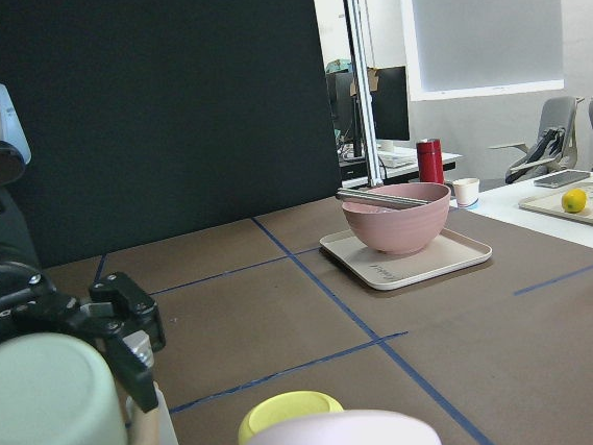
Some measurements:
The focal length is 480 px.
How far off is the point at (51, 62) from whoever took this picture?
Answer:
About 1.159 metres.
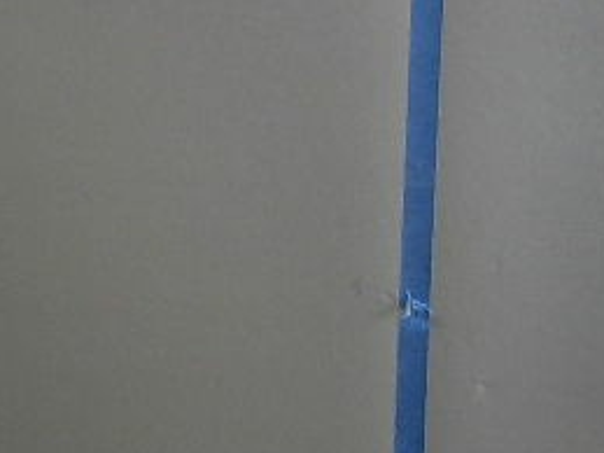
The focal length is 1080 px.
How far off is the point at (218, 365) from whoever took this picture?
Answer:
About 0.356 metres.
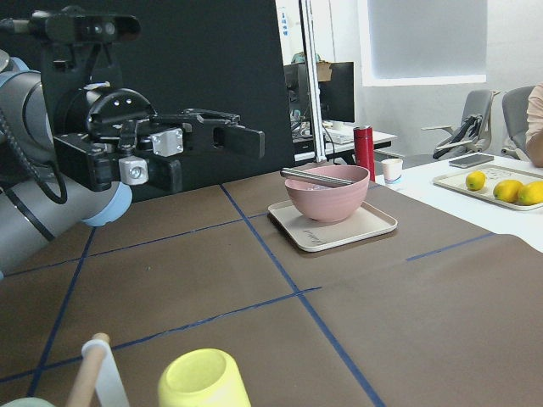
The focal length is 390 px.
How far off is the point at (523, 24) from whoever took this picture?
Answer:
About 2.591 metres.
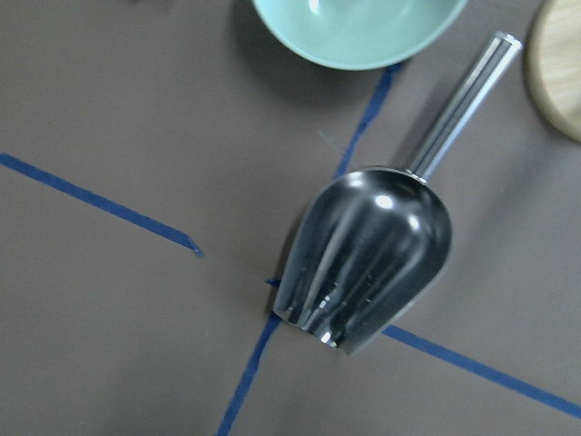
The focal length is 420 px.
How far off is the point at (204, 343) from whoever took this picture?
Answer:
About 0.344 metres.
